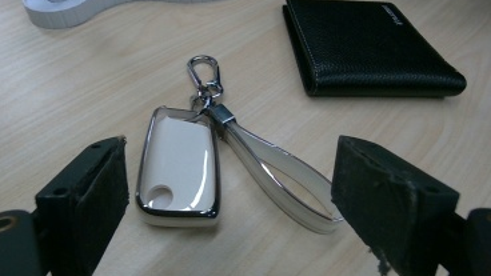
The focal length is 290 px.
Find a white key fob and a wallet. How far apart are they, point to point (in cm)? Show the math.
White key fob: pixel (178, 191), depth: about 14.0 cm
Wallet: pixel (366, 56), depth: about 19.6 cm
Gap across the image: about 14.6 cm
Depth gap = 19.6 - 14.0 = 5.6 cm
Distance = sqrt(gap across the image^2 + depth gap^2) = sqrt(14.6^2 + 5.6^2) = 15.6 cm
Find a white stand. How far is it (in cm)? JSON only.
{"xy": [66, 0], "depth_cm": 24.0}
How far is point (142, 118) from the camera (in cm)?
18.2
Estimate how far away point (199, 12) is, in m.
0.256
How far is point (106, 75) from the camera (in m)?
0.206
